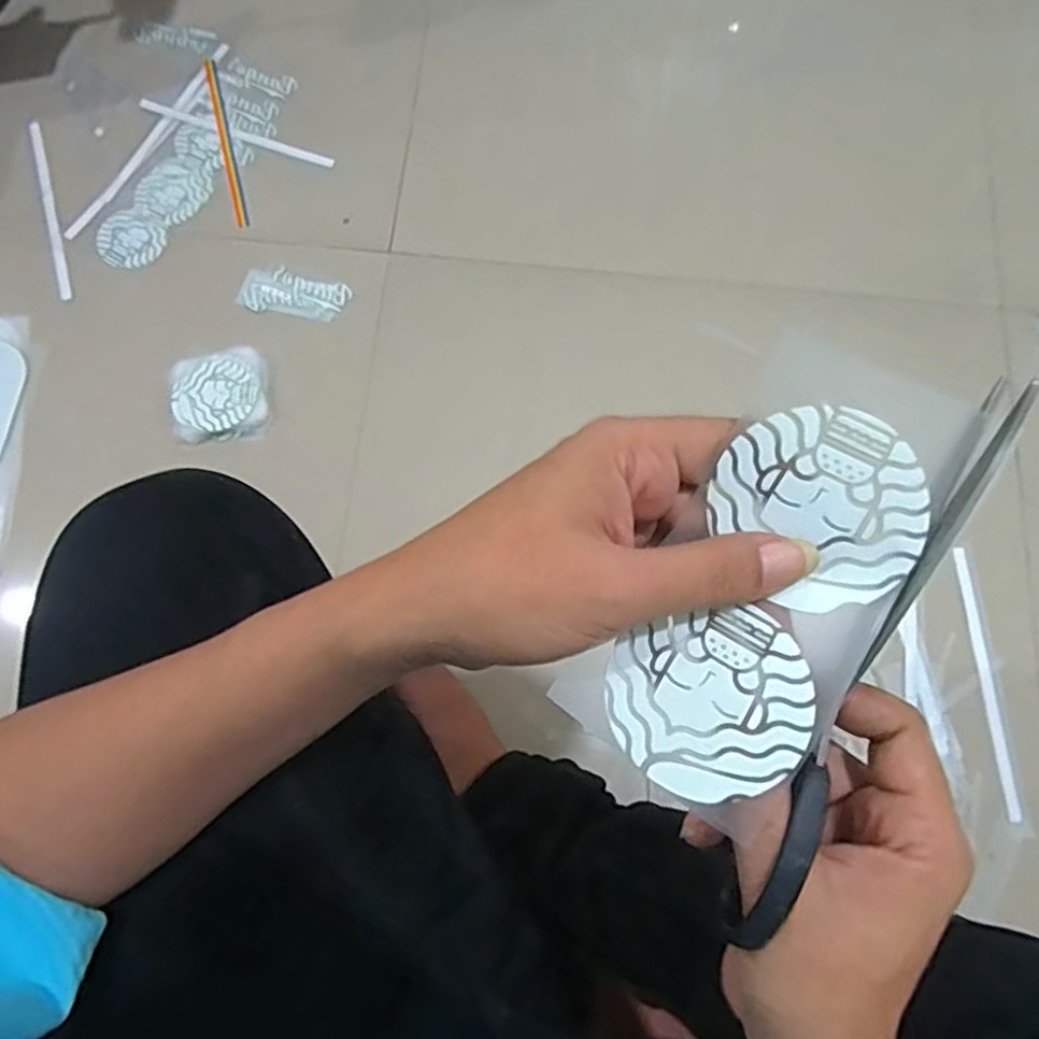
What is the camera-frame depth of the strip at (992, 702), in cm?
61.1
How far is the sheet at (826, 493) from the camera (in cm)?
24.1
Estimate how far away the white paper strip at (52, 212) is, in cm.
72.2
